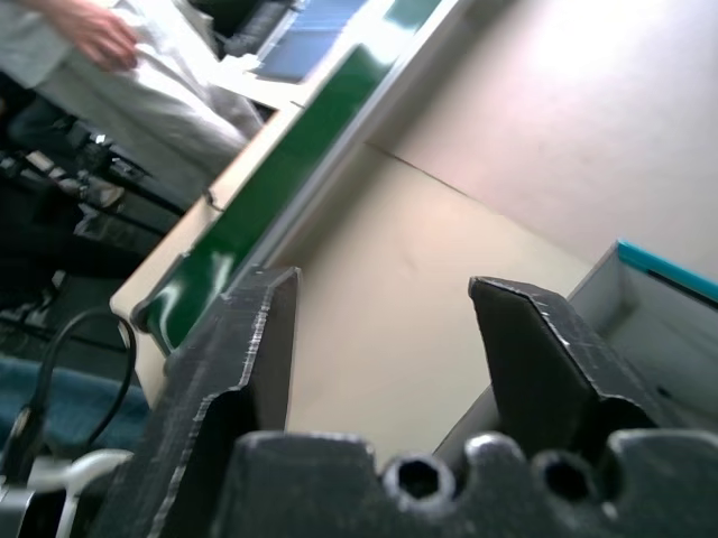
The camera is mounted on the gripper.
[request] Would you say the surface at 356,254 sits under 720 millimeters away from the camera?
A. No B. Yes
[reply] B
[request] Taking depth into account, what's the distance between the surface at 356,254 and the surface at 659,57?
A. 505 millimeters B. 261 millimeters C. 977 millimeters D. 1889 millimeters
[reply] B
[request] Hey, which is nearer the camera, the surface at 611,435 or the surface at 560,85?
A. the surface at 611,435 B. the surface at 560,85
[reply] A
[request] I want to know how far the surface at 659,57 is from the camera.
A. 306 millimeters B. 522 millimeters C. 180 millimeters D. 105 millimeters
[reply] A
[request] Estimate depth: the surface at 531,46.
A. 187 millimeters B. 375 millimeters
[reply] B
[request] What depth would a depth sensor at the camera report for the surface at 273,173?
A. 177 millimeters B. 375 millimeters
[reply] B
